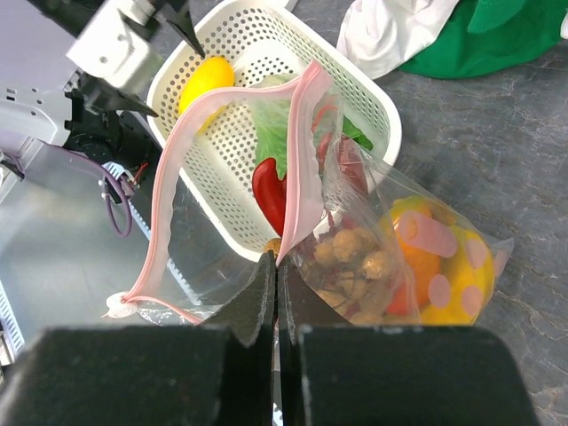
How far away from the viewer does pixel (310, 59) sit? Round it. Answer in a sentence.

The distance between the lens and pixel (310, 59) is 46 centimeters.

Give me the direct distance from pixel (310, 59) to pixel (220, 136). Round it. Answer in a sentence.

A straight line from pixel (310, 59) to pixel (220, 136) would be 18 centimeters long.

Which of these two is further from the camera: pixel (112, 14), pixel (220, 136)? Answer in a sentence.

Of the pair pixel (112, 14) and pixel (220, 136), the one farther out is pixel (220, 136).

